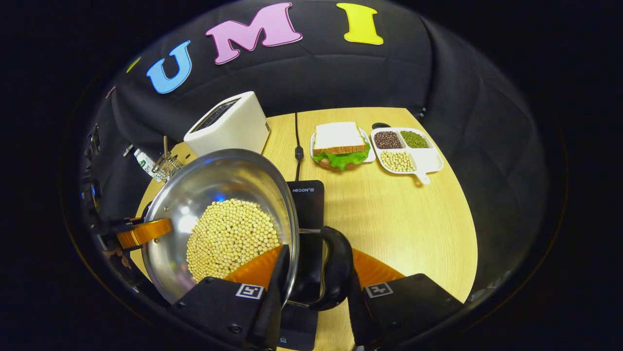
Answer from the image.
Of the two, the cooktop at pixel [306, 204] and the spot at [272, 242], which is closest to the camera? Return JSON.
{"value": "spot at [272, 242]"}
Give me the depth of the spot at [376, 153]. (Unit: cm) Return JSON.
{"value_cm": 31.0}
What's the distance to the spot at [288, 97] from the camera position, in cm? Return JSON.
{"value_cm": 56.9}
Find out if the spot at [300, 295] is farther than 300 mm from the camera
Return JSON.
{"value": false}
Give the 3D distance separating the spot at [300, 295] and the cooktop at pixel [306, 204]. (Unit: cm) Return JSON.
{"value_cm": 14.9}
